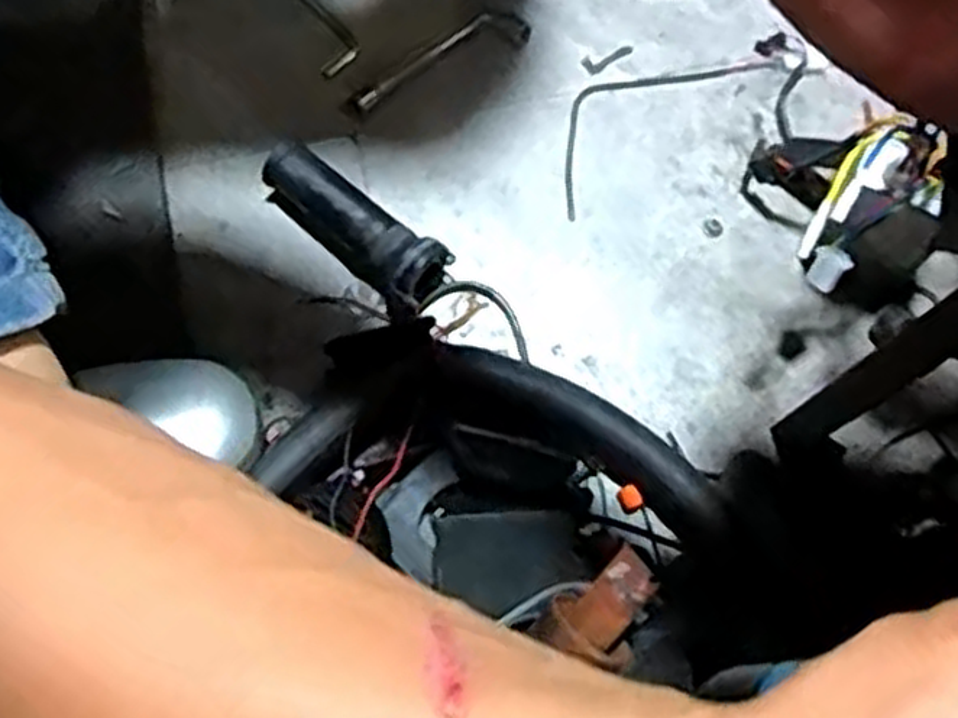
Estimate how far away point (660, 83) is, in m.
0.69
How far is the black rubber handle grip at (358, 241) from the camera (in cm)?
64.6
